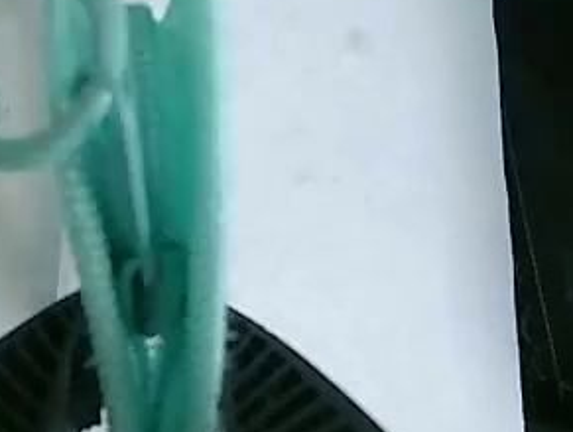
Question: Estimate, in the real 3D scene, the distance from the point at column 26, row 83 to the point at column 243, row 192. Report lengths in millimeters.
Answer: roughly 109mm

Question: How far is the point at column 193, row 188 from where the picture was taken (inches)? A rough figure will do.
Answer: roughly 5in

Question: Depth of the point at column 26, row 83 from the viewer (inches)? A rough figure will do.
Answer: roughly 12in

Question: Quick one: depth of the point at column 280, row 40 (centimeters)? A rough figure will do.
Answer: roughly 40cm

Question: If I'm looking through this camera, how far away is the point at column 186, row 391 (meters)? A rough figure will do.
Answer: roughly 0.13m

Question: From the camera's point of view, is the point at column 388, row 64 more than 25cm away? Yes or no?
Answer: yes

